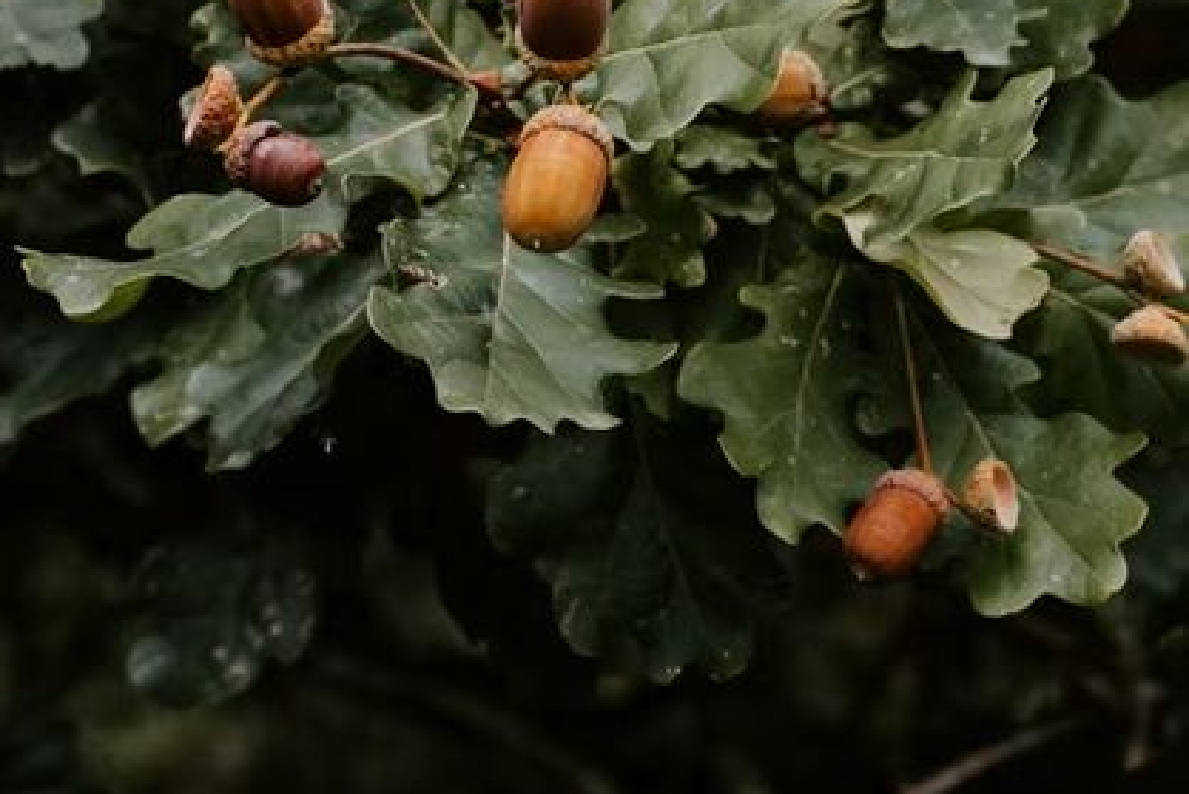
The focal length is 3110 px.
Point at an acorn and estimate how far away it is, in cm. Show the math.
Location: (556, 177)
Edge pixels: (533, 249), (581, 106)
Apparent size = sqrt((581 - 533)**2 + (249 - 106)**2) = 151 px
Real size ~ 2.5 cm
Distance = focal length * real size / apparent size = 3110 * 2.5 / 151 = 51.5 cm
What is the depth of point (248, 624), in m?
0.696
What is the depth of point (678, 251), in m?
0.563
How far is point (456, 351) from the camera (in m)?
0.528
